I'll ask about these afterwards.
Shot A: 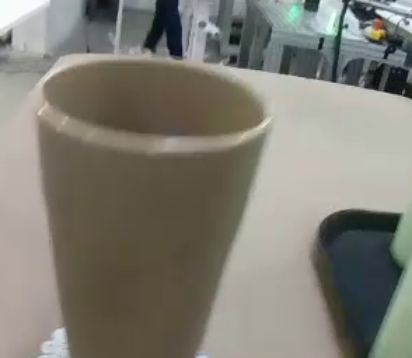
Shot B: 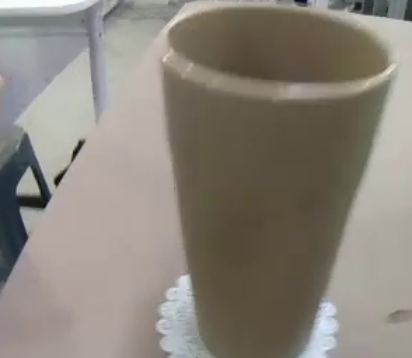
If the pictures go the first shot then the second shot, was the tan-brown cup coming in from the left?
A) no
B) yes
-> B
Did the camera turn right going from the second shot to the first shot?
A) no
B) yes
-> B
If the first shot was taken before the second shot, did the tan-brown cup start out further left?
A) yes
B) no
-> A
